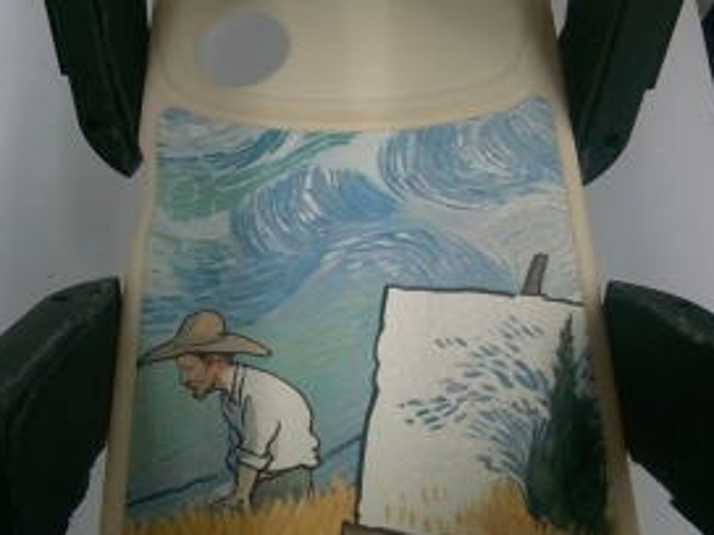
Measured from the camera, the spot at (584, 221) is 9.2 cm away.
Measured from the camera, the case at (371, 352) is 8.1 cm away.
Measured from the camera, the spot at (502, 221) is 8.9 cm away.
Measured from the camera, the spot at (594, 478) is 7.8 cm away.
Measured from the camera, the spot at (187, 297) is 8.1 cm away.
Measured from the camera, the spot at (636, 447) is 8.3 cm away.
